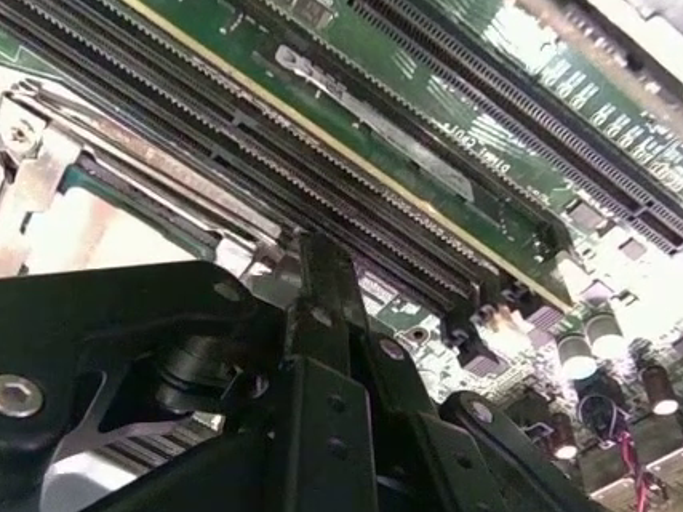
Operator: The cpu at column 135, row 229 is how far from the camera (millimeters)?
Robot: The cpu at column 135, row 229 sits about 158mm away.
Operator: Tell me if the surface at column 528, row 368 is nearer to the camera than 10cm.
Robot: No
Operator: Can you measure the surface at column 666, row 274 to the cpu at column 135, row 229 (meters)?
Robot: I'd say 0.131m.
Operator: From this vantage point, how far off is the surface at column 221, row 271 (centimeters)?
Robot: I'd say 12.1cm.
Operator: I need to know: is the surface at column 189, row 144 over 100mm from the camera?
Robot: Yes
